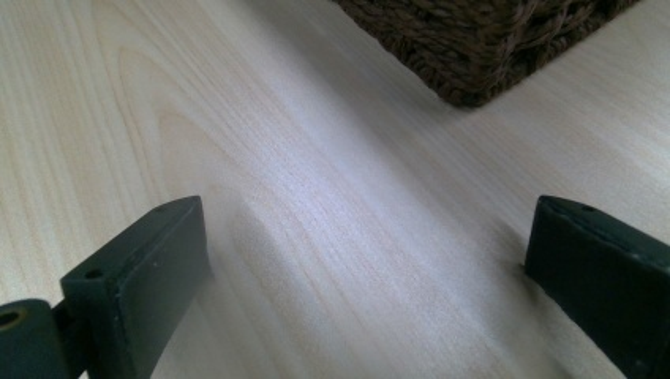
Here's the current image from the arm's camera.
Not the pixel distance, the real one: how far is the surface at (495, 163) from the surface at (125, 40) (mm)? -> 152
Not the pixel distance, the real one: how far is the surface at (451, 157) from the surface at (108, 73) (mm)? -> 133
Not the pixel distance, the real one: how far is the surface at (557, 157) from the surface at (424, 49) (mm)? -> 57
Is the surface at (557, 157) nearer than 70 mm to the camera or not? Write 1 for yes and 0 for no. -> 0
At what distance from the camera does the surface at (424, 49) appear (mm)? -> 121
